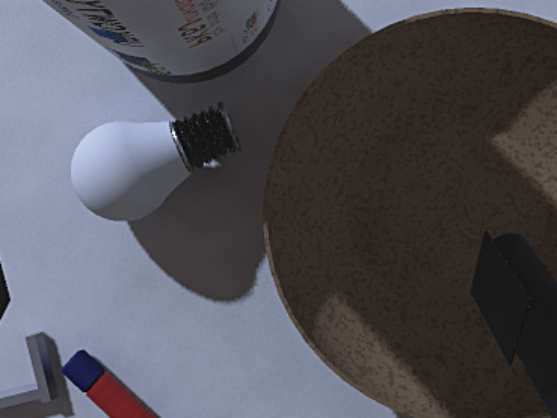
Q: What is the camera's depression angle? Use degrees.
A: 87°
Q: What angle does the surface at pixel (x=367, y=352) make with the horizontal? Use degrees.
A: 45°
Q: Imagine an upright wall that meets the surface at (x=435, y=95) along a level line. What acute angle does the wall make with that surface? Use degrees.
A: 58°
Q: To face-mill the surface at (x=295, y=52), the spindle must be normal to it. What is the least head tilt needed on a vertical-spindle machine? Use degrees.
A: 0°
